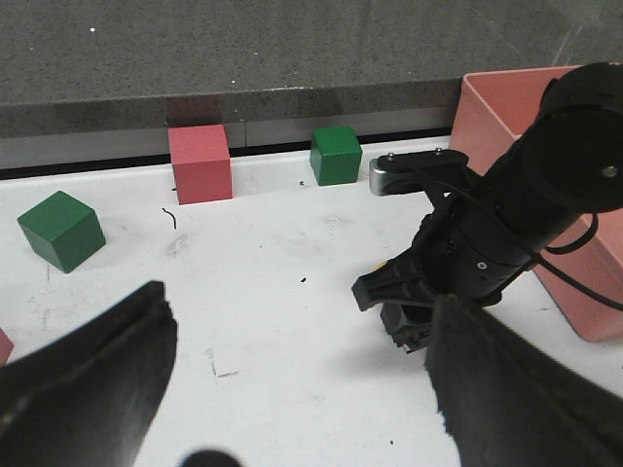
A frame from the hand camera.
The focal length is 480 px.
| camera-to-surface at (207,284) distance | 45.2 cm. |
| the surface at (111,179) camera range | 53.9 cm. |
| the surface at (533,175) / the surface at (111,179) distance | 44.9 cm. |
